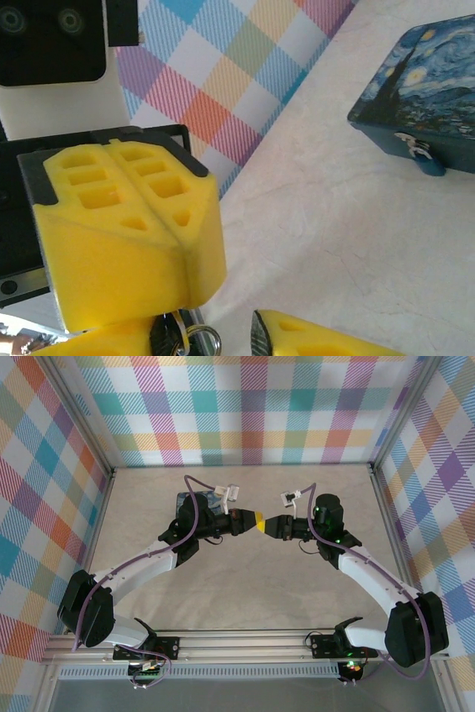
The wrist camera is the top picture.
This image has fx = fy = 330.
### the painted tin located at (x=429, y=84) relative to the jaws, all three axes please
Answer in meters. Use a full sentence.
The move that takes the tool tip to the painted tin located at (x=429, y=84), in its own frame, is 0.218 meters right, 0.035 meters up and 0.269 meters forward.

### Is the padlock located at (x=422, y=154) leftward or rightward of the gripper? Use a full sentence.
Horizontally, the padlock located at (x=422, y=154) is offset from the gripper to the right.

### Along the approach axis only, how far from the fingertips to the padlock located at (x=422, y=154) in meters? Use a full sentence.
The padlock located at (x=422, y=154) lies ahead of the gripper tips, along the gripper axis, by 0.258 meters.

